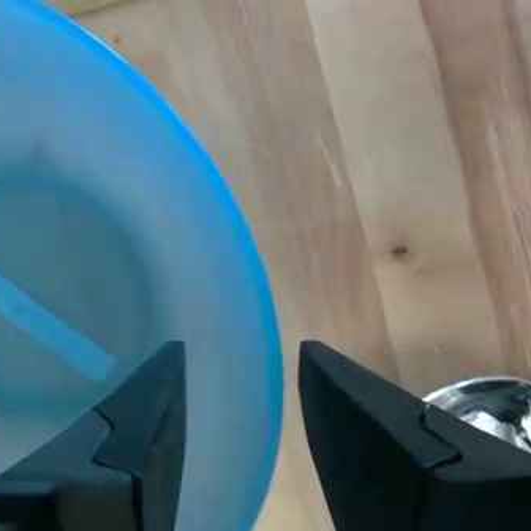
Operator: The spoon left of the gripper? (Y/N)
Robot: N
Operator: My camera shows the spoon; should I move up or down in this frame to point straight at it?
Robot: Down
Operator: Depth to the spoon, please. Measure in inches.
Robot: 6.2 inches
